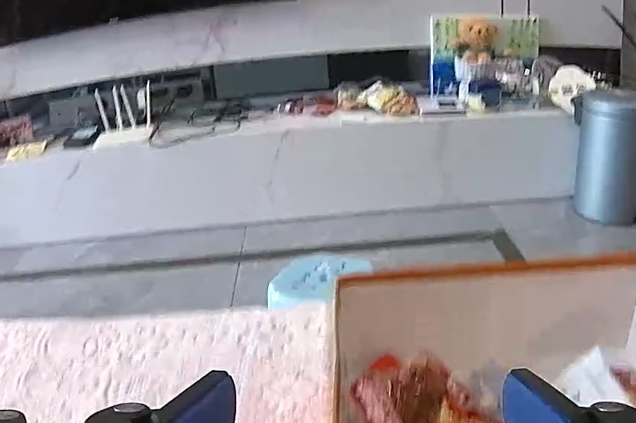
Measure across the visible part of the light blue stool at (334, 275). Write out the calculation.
Real span: about 22.7 cm
Endpoints: (268, 286), (372, 269)
Span in the image = sqrt((372 - 268)^2 + (286 - 269)^2) = 105 px
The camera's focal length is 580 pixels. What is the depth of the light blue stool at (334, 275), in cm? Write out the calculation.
Distance = focal length * real span / span in the image = 580 * 22.7 / 105 = 125.4 cm
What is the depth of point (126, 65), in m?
1.78
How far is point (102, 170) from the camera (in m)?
1.68
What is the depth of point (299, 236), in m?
1.73
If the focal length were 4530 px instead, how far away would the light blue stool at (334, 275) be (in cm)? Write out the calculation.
Distance = focal length * real span / span in the image = 4530 * 22.7 / 105 = 979.3 cm
